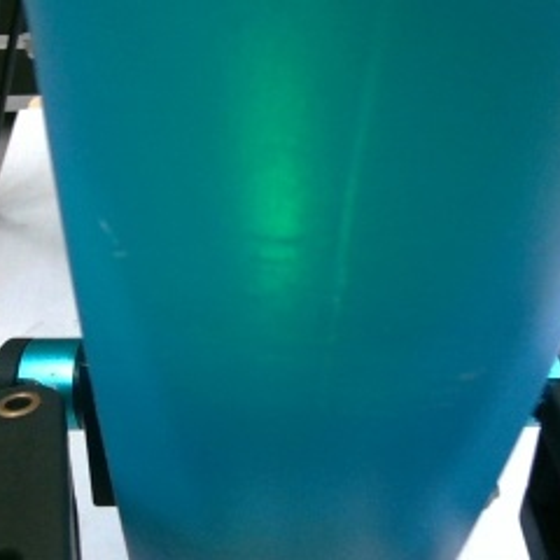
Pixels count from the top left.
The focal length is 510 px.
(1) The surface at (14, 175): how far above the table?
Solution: Its height is 0.000 metres.
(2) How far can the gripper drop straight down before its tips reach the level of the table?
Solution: The drop is 0.109 metres.
